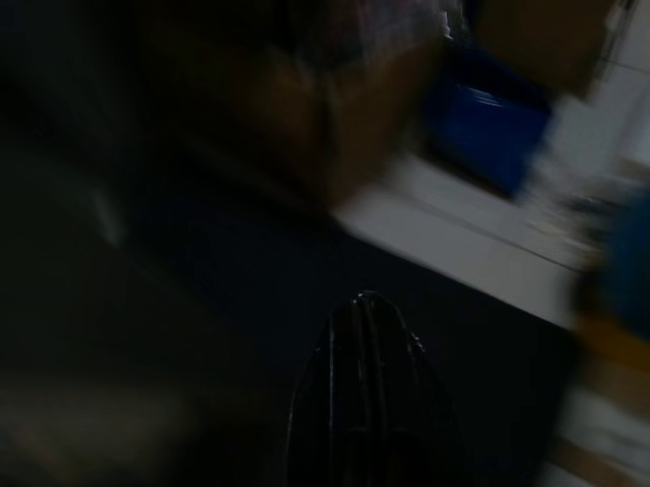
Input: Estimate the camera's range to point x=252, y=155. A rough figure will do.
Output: Roughly 89 cm.
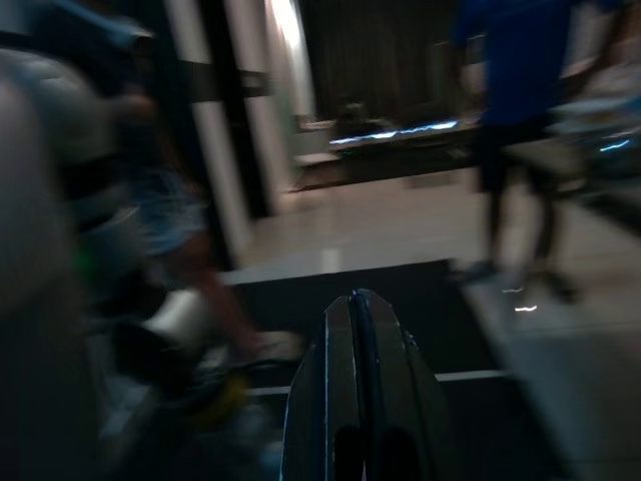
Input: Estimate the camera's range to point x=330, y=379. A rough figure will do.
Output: Roughly 8 cm.
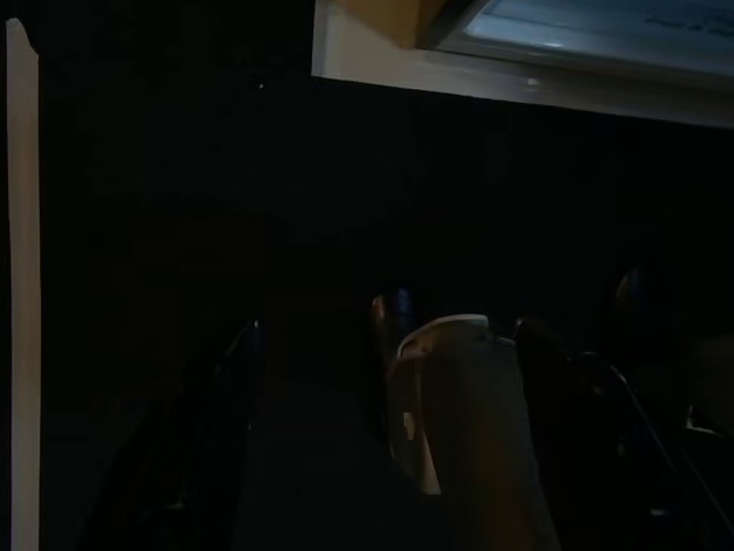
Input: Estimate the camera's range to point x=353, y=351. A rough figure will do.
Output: Roughly 67 cm.
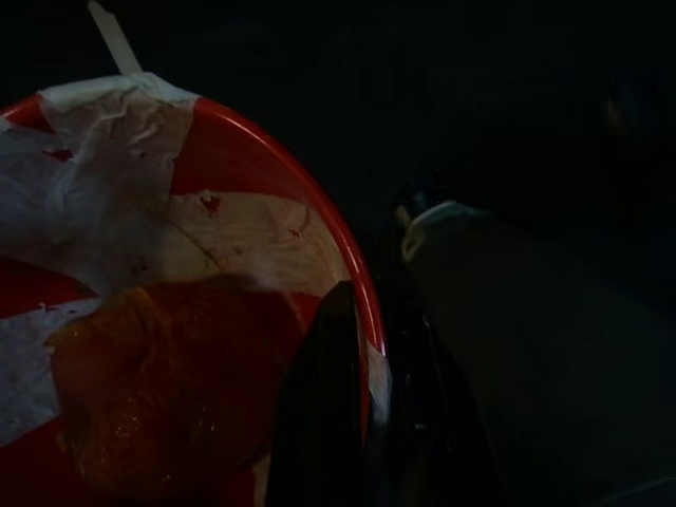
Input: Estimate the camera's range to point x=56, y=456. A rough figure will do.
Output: Roughly 14 cm.
